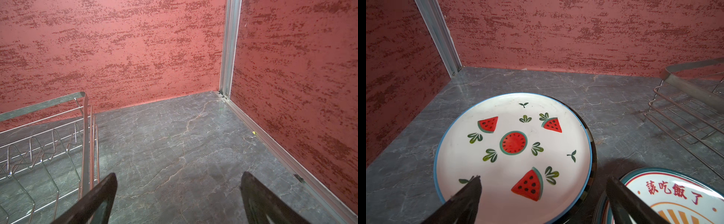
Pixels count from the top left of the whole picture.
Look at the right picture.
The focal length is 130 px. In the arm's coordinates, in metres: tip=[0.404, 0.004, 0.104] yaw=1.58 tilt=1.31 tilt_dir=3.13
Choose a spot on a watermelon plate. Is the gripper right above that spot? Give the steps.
Watermelon plate: at (513, 145)
Where the gripper would land: (540, 207)
Error right in the image: about -0.039 m
Error up in the image: about 0.071 m
Image right, in the arm's axes = (cos(yaw), sin(yaw)) = (cos(1.58), sin(1.58)) = (-0.009, 1.000)
Image up, in the arm's axes = (-sin(yaw), cos(yaw)) = (-1.000, -0.009)
Move = error right * image right + error up * image up = -0.039 * (-0.009, 1.000) + 0.071 * (-1.000, -0.009) = (-0.071, -0.040) m
Target = tip + move = (0.404, 0.004) + (-0.071, -0.040) = (0.333, -0.036) m
Distance to move = sqrt((-0.071)^2 + (-0.040)^2) = 0.081 m
Lined up (within 0.02 m)? 0.081 >= 0.02, so no
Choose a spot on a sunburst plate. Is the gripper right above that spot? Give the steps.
Sunburst plate: at (675, 195)
Where the gripper would land: (540, 207)
Error right in the image: about 0.167 m
Error up in the image: about 0.011 m
Image right, in the arm's axes = (cos(yaw), sin(yaw)) = (cos(1.58), sin(1.58)) = (-0.009, 1.000)
Image up, in the arm's axes = (-sin(yaw), cos(yaw)) = (-1.000, -0.009)
Move = error right * image right + error up * image up = 0.167 * (-0.009, 1.000) + 0.011 * (-1.000, -0.009) = (-0.013, 0.167) m
Target = tip + move = (0.404, 0.004) + (-0.013, 0.167) = (0.391, 0.171) m
Distance to move = sqrt((-0.013)^2 + 0.167^2) = 0.168 m
Lined up (within 0.02 m)? 0.168 >= 0.02, so no
